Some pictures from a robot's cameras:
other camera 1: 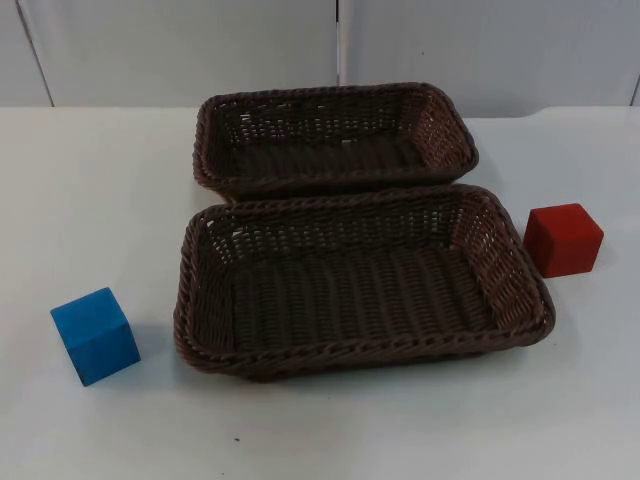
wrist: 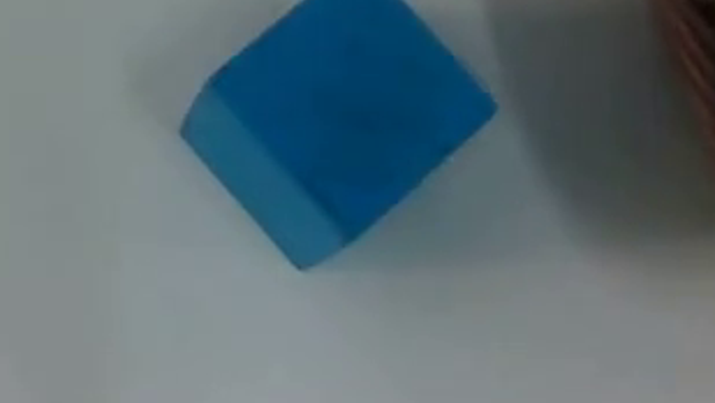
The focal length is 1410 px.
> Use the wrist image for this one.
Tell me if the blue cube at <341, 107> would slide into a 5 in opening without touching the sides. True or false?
true
